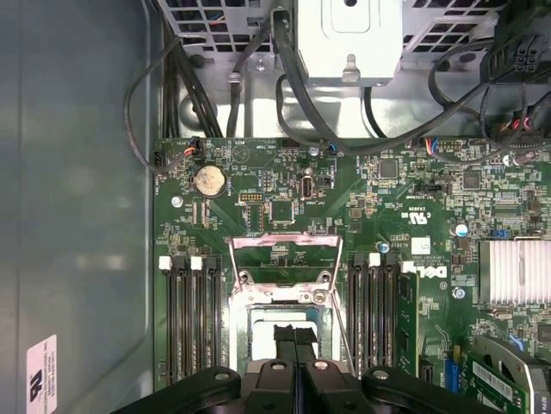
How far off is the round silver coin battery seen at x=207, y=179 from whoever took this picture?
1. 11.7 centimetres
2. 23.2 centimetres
2
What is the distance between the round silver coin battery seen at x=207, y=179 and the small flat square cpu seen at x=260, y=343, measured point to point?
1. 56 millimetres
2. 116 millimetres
2
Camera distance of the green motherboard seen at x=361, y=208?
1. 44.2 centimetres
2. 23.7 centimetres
2
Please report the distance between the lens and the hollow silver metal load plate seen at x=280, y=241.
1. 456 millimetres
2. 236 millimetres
2
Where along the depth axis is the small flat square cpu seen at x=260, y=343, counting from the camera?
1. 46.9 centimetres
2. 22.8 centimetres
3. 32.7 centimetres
2
